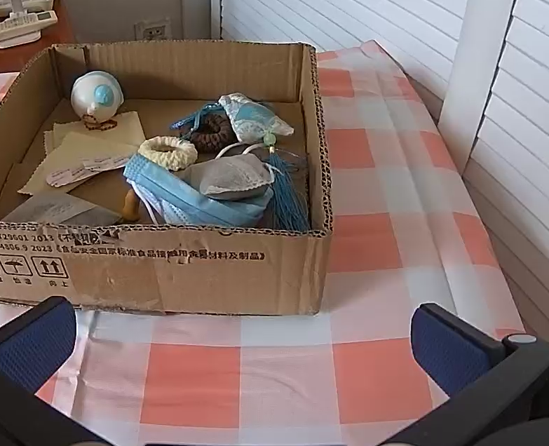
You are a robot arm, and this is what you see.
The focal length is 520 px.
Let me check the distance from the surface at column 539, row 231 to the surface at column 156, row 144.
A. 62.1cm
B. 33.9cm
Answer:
B. 33.9cm
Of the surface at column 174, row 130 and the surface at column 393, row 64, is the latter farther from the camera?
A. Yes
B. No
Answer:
A. Yes
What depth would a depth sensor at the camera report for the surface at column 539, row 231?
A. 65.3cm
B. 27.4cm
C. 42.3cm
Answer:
C. 42.3cm
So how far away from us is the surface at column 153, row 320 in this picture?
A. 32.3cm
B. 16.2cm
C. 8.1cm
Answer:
A. 32.3cm
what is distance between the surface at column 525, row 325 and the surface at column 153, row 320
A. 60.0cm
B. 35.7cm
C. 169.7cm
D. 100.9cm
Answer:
B. 35.7cm
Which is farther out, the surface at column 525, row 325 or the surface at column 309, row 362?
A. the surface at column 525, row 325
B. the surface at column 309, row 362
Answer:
A. the surface at column 525, row 325
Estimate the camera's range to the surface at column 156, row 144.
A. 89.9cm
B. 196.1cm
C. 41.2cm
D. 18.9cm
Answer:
C. 41.2cm
